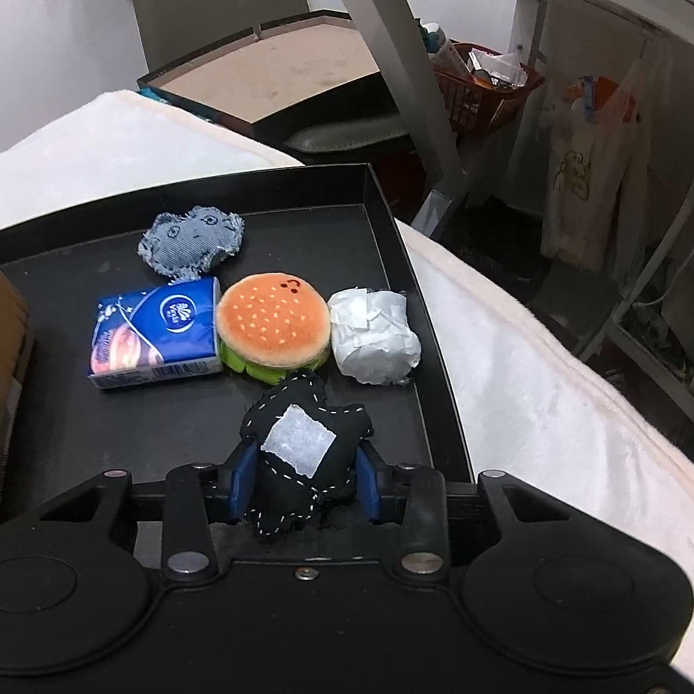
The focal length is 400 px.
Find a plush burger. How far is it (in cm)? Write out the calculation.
Pixel: (272, 325)
Edge pixels: (218, 332), (330, 323)
Apparent size = √((330 - 218)² + (332 - 323)²) = 112 px
Physical size ≈ 5.2 cm
Depth = focal length · physical size / apparent size = 400 · 5.2 / 112 = 18.6 cm
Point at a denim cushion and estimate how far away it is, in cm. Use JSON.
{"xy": [188, 237], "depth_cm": 22.8}
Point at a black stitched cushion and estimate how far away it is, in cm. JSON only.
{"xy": [307, 458], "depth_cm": 13.1}
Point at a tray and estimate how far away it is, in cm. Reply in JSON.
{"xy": [380, 213], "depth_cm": 23.3}
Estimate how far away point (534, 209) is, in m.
0.608
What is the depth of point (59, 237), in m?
0.255
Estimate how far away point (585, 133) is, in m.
0.342
